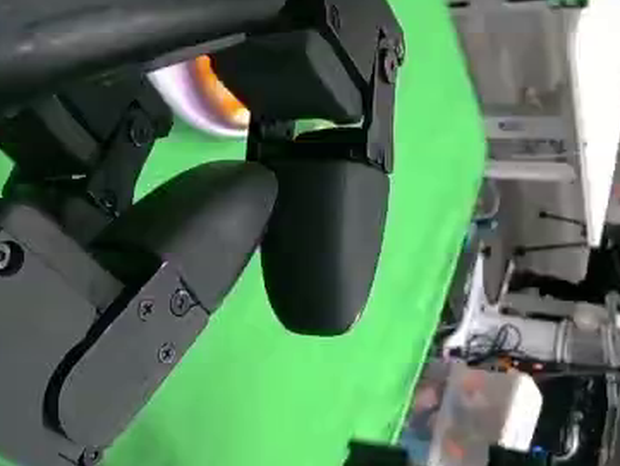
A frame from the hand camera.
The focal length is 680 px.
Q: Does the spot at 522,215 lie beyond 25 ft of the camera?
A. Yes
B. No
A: B. No
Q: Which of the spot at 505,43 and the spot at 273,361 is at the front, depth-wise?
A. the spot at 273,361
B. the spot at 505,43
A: A. the spot at 273,361
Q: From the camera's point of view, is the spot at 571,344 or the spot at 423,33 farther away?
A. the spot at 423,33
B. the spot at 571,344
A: B. the spot at 571,344
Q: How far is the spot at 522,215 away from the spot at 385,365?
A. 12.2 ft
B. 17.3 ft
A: A. 12.2 ft
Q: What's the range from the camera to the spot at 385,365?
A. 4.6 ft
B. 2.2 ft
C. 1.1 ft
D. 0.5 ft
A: B. 2.2 ft
